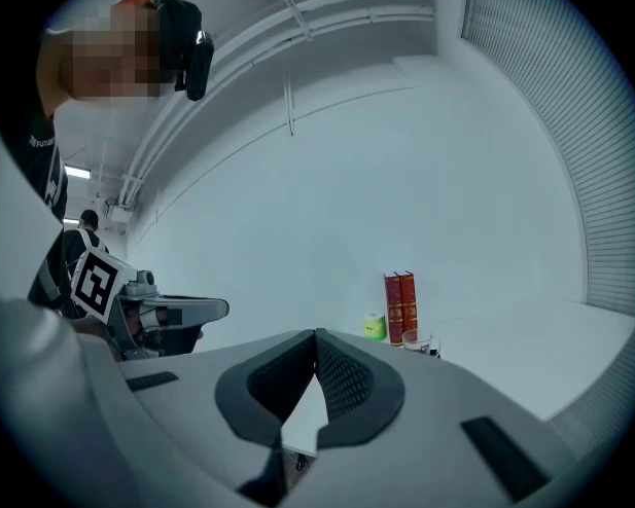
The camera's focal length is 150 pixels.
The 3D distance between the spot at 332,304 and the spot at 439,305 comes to 52.0 cm.
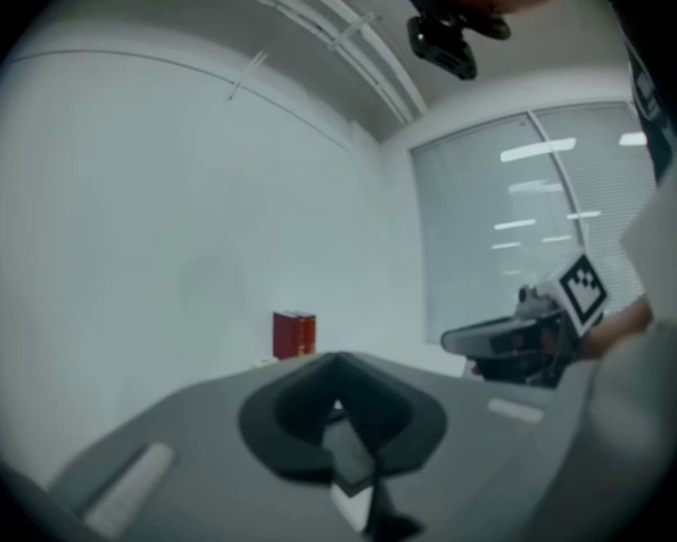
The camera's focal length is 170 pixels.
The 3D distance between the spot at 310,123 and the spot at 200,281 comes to 107.4 cm.
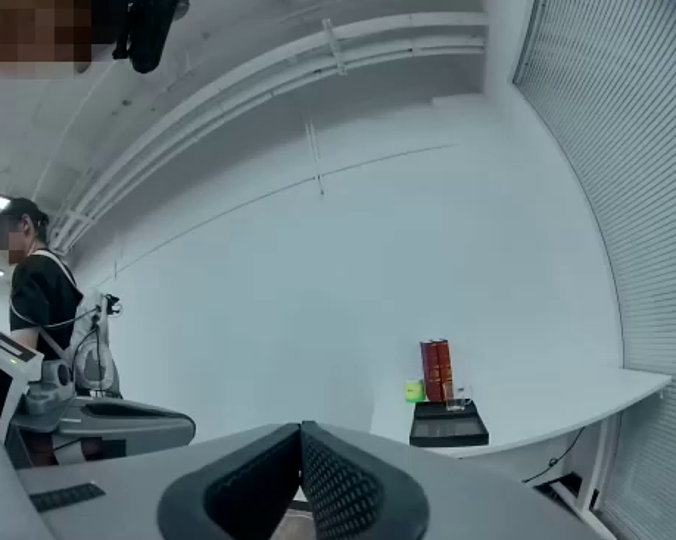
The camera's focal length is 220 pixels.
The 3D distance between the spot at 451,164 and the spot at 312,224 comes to 91.5 cm.
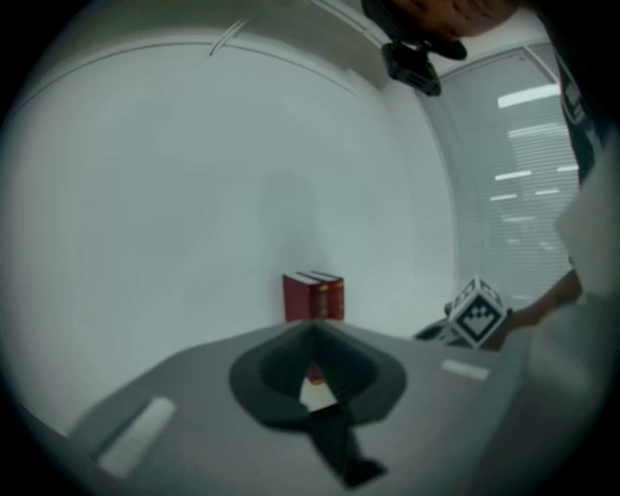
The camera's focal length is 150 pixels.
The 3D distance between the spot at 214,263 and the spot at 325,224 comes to 37.6 cm.
